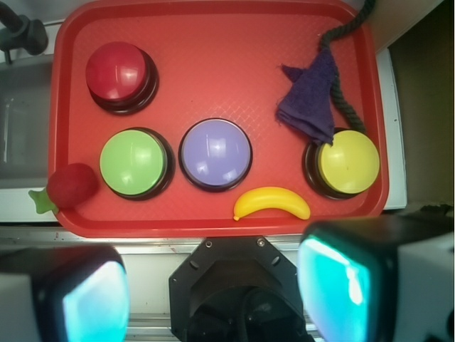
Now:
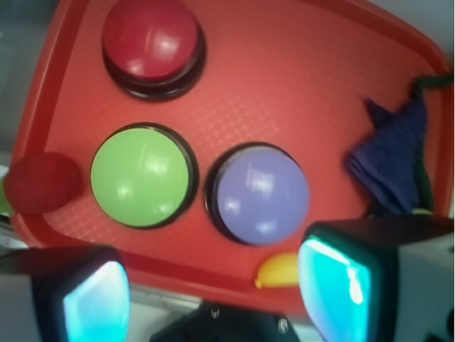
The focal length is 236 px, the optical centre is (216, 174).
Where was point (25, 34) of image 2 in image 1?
[35, 94]
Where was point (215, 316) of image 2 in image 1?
[209, 248]
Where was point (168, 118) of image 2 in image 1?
[143, 122]
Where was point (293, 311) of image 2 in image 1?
[266, 231]
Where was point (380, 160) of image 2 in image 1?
[300, 105]
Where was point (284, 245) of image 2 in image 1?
[249, 186]
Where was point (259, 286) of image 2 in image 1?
[237, 219]
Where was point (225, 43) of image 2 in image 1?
[168, 61]
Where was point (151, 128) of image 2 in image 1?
[132, 130]
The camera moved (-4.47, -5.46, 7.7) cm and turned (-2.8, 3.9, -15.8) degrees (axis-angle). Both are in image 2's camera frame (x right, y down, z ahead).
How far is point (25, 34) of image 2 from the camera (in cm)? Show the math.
Same point in image 1: (35, 94)
Lens distortion: too large to triangulate
Depth: about 19.1 cm
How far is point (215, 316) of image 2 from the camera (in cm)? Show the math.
Same point in image 1: (209, 248)
Lens distortion: small
With the camera's turn undone = (209, 248) rotated by (2.8, -3.9, 15.8) degrees = (175, 229)
Parallax in y = 229 - 316 = -87 px
Pixels from centre = 229 - 174 = 55 px
Depth = (focal length * move down - pixels from centre * move ahead) / parallax = (236 * (-5.46) - 55 * 7.7) / (-87) = (-1288.56 - 423.5) / (-87) = -1712.06 / (-87) = 19.7 cm
